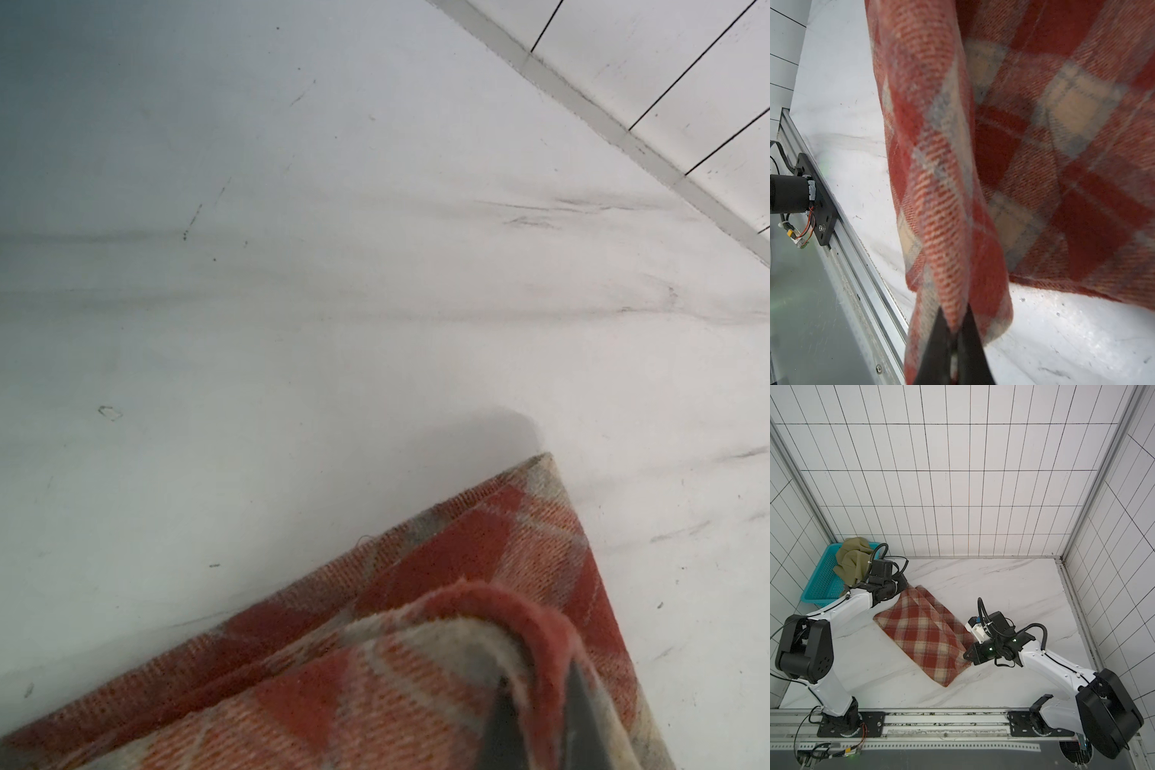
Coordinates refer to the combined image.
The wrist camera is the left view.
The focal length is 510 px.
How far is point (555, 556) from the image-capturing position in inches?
8.52

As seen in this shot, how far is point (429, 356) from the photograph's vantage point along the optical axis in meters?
0.230

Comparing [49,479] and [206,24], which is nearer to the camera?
[49,479]

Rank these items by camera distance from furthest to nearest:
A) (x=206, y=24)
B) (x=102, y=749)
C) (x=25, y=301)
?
(x=206, y=24) → (x=25, y=301) → (x=102, y=749)

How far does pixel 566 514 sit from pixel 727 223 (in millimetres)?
230

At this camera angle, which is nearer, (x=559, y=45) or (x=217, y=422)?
(x=217, y=422)

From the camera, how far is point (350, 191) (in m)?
0.236

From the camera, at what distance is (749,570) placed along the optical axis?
0.253m

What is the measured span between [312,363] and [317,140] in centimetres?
9.2

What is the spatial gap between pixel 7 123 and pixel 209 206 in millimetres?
59

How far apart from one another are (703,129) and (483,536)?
26.5 cm

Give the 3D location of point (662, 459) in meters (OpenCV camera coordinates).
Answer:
(0.151, 0.039, 0.252)

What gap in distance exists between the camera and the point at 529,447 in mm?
234

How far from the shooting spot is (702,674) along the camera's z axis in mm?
235

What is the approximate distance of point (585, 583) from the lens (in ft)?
0.709

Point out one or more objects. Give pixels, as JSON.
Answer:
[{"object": "plaid skirt", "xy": [332, 724]}]

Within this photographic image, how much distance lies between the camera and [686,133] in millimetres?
284

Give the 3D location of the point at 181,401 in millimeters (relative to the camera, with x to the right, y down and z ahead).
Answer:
(-67, 5, 206)
